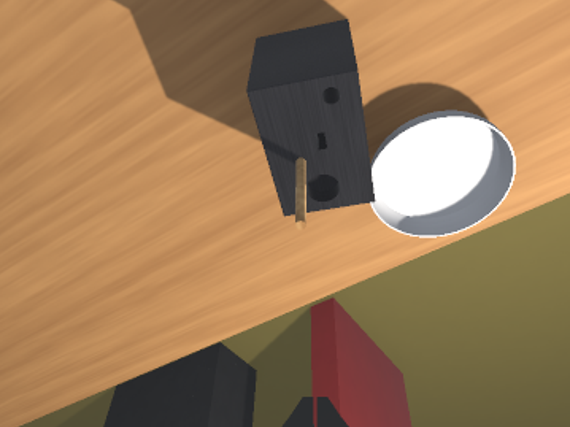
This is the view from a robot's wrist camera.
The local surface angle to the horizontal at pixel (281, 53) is 90°.
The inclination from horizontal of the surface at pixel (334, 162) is 0°.
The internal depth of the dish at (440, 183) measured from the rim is 1.4cm.
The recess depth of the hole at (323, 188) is 0.9cm.
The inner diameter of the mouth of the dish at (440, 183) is 8.9cm.
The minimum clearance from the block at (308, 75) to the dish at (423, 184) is 0.6cm.
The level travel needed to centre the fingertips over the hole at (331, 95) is 2.5cm.
